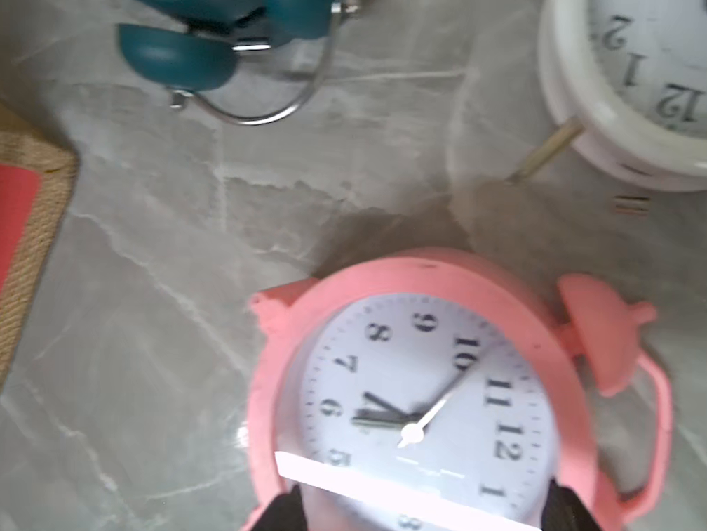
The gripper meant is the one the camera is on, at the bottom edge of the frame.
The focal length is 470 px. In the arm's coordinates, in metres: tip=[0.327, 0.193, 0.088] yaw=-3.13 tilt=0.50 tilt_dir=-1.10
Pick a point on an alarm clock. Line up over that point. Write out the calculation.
Alarm clock: at (416, 409)
Where the gripper would land: (450, 430)
Gap right in the image ≈ -0.010 m
Gap up in the image ≈ 0.005 m
Image right, in the arm's axes = (cos(yaw), sin(yaw)) = (cos(-3.13), sin(-3.13)) = (-1.000, -0.012)
Image up, in the arm's axes = (-sin(yaw), cos(yaw)) = (0.012, -1.000)
Move = gap right × image right + gap up × image up = -0.010 × (-1.000, -0.012) + 0.005 × (0.012, -1.000) = (0.010, -0.005) m
Target = tip + move = (0.327, 0.193) + (0.010, -0.005) = (0.337, 0.188) m
Length of the move = √(0.010² + (-0.005)²) = 0.011 m
Already lined up (within 0.02 m)? 0.011 < 0.02, so yes
